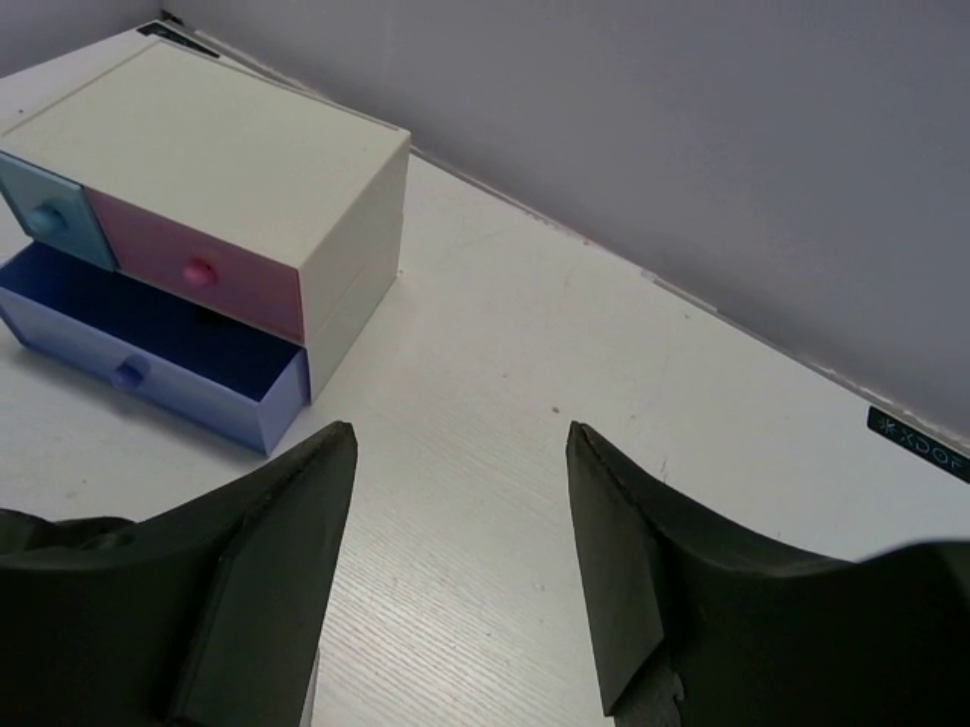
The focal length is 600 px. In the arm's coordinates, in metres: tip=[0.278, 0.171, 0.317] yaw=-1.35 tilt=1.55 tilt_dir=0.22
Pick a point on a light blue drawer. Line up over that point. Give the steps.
Light blue drawer: at (49, 205)
Where the gripper would land: (393, 679)
Gap right in the image ~ -0.265 m
Gap up in the image ~ 0.252 m
Image right, in the arm's axes = (cos(yaw), sin(yaw)) = (cos(-1.35), sin(-1.35)) = (0.219, -0.976)
Image up, in the arm's axes = (-sin(yaw), cos(yaw)) = (0.976, 0.219)
Move = gap right * image right + gap up * image up = -0.265 * (0.219, -0.976) + 0.252 * (0.976, 0.219) = (0.188, 0.314) m
New position = tip + move = (0.278, 0.171) + (0.188, 0.314) = (0.466, 0.485) m
Distance to move = sqrt(0.188**2 + 0.314**2) = 0.366 m
Lined up to begin with (within 0.02 m)? 0.366 >= 0.02, so no
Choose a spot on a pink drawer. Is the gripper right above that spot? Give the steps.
Pink drawer: at (176, 258)
Where the gripper would land: (393, 679)
Gap right in the image ~ -0.177 m
Gap up in the image ~ 0.227 m
Image right, in the arm's axes = (cos(yaw), sin(yaw)) = (cos(-1.35), sin(-1.35)) = (0.219, -0.976)
Image up, in the arm's axes = (-sin(yaw), cos(yaw)) = (0.976, 0.219)
Move = gap right * image right + gap up * image up = -0.177 * (0.219, -0.976) + 0.227 * (0.976, 0.219) = (0.183, 0.222) m
New position = tip + move = (0.278, 0.171) + (0.183, 0.222) = (0.461, 0.393) m
Distance to move = sqrt(0.183**2 + 0.222**2) = 0.288 m
Lined up (within 0.02 m)? 0.288 >= 0.02, so no
